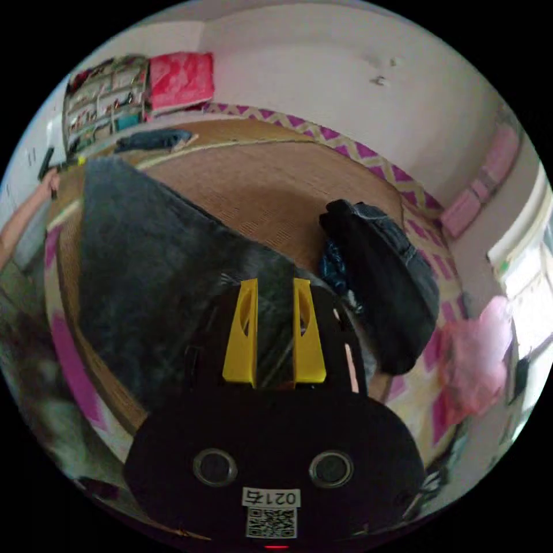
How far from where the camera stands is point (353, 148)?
1212 mm

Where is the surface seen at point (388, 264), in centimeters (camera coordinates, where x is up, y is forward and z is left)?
(3.4, 27.6, -21.1)

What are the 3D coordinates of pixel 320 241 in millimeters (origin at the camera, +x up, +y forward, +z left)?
(108, 416, -107)

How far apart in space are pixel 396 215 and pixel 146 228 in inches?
42.42

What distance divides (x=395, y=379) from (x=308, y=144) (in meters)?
1.60

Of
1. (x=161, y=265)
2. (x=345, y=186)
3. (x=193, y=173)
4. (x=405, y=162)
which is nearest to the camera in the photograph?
(x=161, y=265)

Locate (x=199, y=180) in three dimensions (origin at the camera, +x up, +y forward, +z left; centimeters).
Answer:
(33.4, 43.9, 26.4)

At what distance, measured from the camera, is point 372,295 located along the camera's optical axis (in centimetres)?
28.1

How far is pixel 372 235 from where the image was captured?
0.972ft

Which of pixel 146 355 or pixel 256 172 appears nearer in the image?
pixel 146 355

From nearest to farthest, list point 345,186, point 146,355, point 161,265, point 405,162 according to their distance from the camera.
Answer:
point 146,355
point 161,265
point 345,186
point 405,162

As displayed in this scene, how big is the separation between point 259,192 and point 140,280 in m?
0.42

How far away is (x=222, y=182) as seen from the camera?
18.11 inches

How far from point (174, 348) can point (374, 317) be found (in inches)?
13.51

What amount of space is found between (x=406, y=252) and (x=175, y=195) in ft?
2.01

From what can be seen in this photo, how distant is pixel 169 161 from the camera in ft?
1.55

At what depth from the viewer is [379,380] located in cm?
26.0

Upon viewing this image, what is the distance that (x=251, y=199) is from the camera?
44.5cm

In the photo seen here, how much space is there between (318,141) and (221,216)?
5.675 feet

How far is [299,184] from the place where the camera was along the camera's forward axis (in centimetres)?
57.5

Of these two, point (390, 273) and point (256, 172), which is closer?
point (390, 273)

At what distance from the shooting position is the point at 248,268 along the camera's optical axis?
0.27 metres

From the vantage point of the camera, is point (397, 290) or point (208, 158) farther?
point (208, 158)
